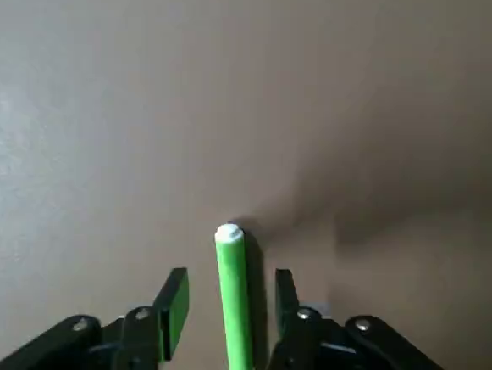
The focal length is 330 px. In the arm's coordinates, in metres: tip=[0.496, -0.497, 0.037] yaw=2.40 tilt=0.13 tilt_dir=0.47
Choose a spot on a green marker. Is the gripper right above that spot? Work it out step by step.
Green marker: at (231, 285)
Going straight down, the gripper lands at: (236, 264)
Offset right in the image ≈ -0.003 m
Offset up in the image ≈ -0.013 m
Image right, in the arm's axes = (cos(yaw), sin(yaw)) = (cos(2.40), sin(2.40)) = (-0.737, 0.675)
Image up, in the arm's axes = (-sin(yaw), cos(yaw)) = (-0.675, -0.737)
Move = offset right · image right + offset up · image up = -0.003 · (-0.737, 0.675) + (-0.013) · (-0.675, -0.737) = (0.011, 0.008) m
Goal = tip + move = (0.496, -0.497) + (0.011, 0.008) = (0.507, -0.489) m
Length of the move = √(0.011² + 0.008²) = 0.014 m
Lined up (within 0.02 m)? 0.014 < 0.02, so yes
